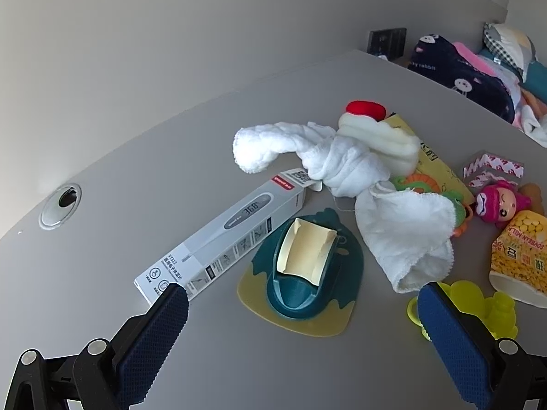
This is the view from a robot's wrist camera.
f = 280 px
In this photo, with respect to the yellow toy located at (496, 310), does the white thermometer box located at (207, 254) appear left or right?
Left.
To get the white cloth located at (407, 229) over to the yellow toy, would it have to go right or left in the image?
Right.
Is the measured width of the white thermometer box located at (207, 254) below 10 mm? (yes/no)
No.
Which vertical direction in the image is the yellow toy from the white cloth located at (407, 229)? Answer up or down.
Down.
